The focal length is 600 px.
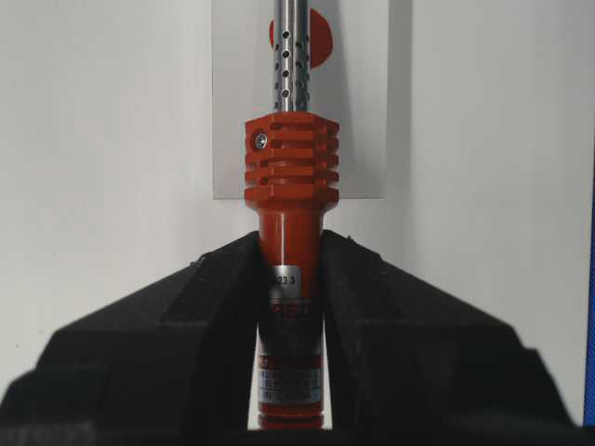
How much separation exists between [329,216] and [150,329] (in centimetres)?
13.3

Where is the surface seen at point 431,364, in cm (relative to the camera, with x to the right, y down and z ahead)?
(1.7, 1.6, 7.2)

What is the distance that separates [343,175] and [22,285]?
0.109m

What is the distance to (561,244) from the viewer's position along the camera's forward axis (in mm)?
219

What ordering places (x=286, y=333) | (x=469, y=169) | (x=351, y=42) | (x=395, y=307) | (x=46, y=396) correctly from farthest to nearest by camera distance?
(x=469, y=169) > (x=351, y=42) > (x=286, y=333) > (x=395, y=307) > (x=46, y=396)

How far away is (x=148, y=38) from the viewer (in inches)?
7.63

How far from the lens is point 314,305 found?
14.6 cm

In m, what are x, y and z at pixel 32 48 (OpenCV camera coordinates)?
(-0.082, -0.058, 0.189)

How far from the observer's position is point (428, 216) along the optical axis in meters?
0.212

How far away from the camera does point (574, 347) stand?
0.734 ft

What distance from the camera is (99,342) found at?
0.246 ft

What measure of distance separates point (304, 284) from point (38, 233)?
0.098m

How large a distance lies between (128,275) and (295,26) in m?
0.097

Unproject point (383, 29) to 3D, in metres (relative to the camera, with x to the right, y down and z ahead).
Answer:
(0.029, -0.065, 0.193)

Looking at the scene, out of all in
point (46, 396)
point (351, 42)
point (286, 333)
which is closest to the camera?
point (46, 396)

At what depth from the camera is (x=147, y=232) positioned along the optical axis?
19.9 cm

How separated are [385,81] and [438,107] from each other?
0.025m

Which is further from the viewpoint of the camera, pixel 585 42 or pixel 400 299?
pixel 585 42

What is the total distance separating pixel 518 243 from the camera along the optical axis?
217mm

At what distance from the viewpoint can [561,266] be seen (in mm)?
220

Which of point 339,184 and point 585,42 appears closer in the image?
point 339,184

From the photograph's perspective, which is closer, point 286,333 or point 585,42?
point 286,333

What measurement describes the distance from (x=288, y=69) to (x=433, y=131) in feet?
0.246
